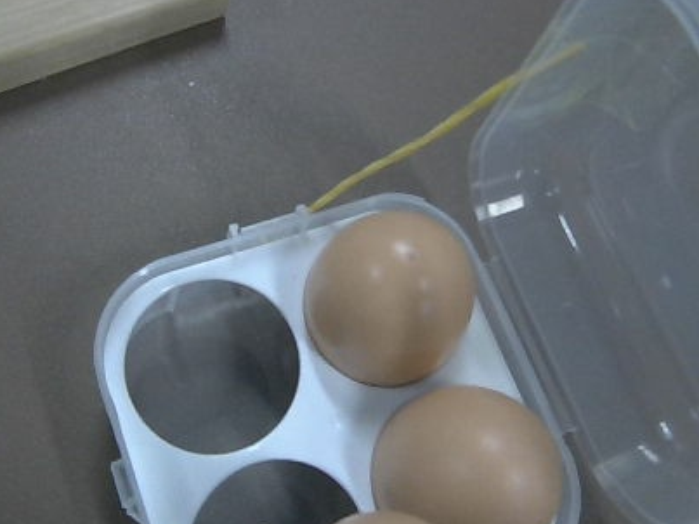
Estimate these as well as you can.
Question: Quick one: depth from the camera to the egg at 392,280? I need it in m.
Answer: around 0.186 meters

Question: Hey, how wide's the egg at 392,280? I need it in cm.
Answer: around 3.9 centimeters

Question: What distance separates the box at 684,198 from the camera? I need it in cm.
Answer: around 18.1 centimeters

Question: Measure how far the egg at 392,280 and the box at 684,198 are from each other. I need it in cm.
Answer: around 6.8 centimeters

